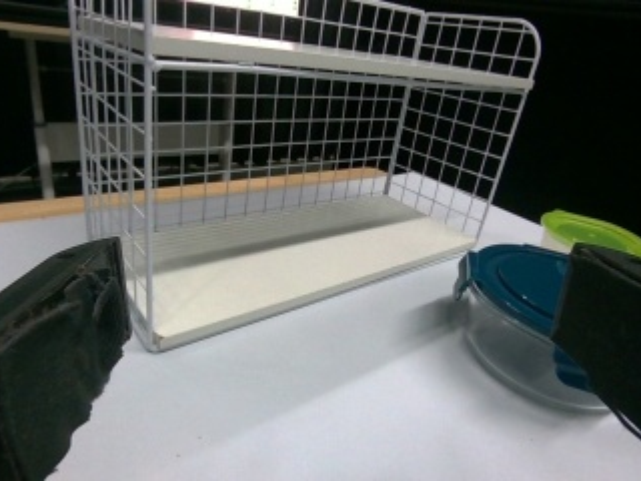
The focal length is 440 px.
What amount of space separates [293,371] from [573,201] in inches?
44.57

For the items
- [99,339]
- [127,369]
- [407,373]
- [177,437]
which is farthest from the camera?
[407,373]

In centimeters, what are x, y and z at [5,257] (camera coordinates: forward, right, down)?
(36.6, -27.7, 1.5)

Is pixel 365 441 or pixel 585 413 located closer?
pixel 365 441

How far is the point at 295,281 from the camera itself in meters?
0.383

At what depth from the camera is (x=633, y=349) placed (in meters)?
0.074

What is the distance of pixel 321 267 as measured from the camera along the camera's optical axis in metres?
0.412

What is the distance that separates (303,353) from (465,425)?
0.388 feet

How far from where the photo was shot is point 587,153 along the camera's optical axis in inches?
44.86

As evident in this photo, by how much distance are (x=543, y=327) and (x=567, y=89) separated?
3.640 feet

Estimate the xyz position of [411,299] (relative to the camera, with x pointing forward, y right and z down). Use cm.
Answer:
(41.2, 8.5, 5.5)

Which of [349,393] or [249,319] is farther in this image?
[249,319]

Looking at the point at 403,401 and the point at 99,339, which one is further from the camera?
the point at 403,401

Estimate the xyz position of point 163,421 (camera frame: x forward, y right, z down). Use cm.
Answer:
(24.7, -9.1, 10.5)

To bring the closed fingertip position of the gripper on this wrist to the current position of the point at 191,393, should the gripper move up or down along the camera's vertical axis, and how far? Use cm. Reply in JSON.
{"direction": "down", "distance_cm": 8.9}

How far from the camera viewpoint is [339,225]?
1.661 feet

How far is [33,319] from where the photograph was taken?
0.060 metres

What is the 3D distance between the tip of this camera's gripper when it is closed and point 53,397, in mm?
69

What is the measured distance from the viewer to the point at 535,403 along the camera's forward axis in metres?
0.314

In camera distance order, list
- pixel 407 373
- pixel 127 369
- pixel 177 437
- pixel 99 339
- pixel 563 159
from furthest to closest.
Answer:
1. pixel 563 159
2. pixel 407 373
3. pixel 127 369
4. pixel 177 437
5. pixel 99 339

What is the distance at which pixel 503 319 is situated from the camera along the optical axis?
307 mm

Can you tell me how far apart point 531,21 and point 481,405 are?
1239 mm

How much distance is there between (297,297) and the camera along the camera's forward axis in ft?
1.190

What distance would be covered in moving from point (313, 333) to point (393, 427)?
97 millimetres

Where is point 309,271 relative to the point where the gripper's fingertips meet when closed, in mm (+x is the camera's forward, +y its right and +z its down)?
(289, -15, 21)

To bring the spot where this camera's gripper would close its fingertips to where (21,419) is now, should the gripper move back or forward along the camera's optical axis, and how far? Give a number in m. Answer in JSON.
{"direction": "back", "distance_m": 0.057}

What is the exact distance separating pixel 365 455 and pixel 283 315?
0.136 meters
